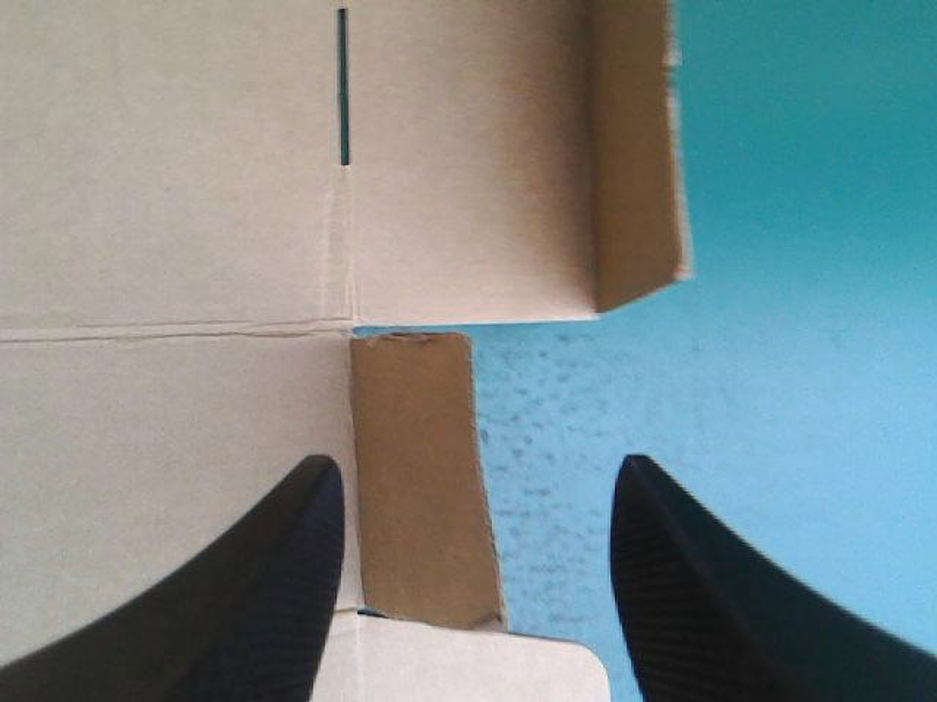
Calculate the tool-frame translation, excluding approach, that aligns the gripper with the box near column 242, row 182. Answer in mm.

81 mm to the left; 27 mm up.

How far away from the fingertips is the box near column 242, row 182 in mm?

176 mm.

